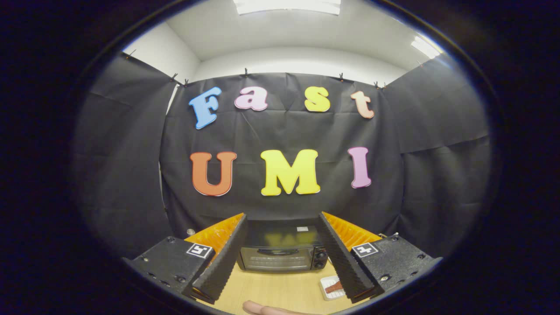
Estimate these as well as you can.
Q: how far is it pixel (x=307, y=211) to the small dark box-shaped toaster oven at (x=280, y=251)
(Unit: mm)
A: 409 millimeters
Q: how far is it pixel (x=252, y=79) to pixel (x=190, y=106)
(Unit: mm)
A: 524 millimeters
Q: how far is it pixel (x=245, y=116) to pixel (x=347, y=232)
(Unit: mm)
A: 890 millimeters
Q: how far is it pixel (x=229, y=125) to pixel (x=246, y=171)
(Unit: mm)
A: 350 millimeters
Q: Is it the case that pixel (x=246, y=171) is closer to the camera than the small dark box-shaped toaster oven at (x=280, y=251)?
A: No
Q: So how far away from us is pixel (x=252, y=79) in this picture? (Unit: mm)
A: 887 millimeters
Q: the depth at pixel (x=245, y=116)? (Unit: mm)
A: 838 millimeters
Q: Guess how far pixel (x=190, y=106) is from the lens. (Unit: mm)
A: 811 millimeters
